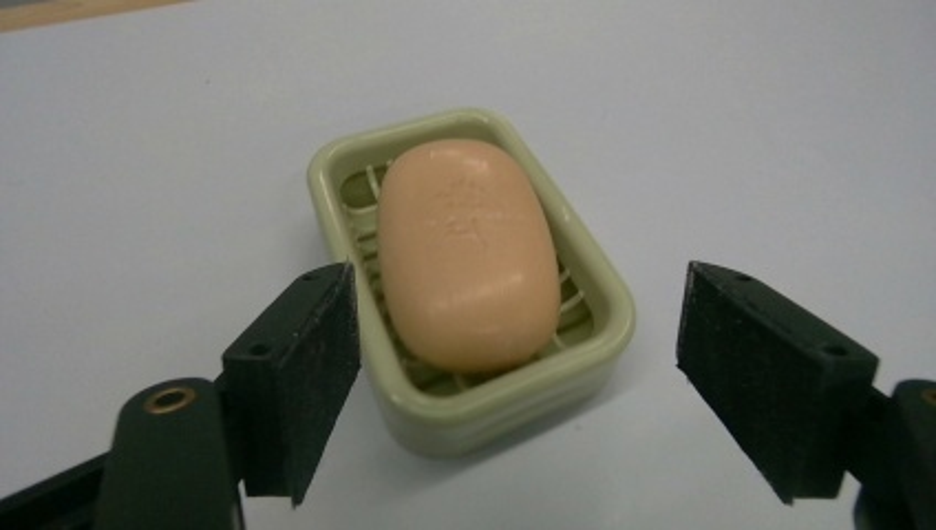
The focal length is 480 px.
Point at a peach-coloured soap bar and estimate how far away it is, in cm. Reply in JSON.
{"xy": [469, 274], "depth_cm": 14.2}
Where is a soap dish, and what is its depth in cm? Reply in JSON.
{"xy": [449, 414], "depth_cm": 13.1}
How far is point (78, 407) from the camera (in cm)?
15.9
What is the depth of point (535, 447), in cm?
15.6
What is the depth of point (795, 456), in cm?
7.1
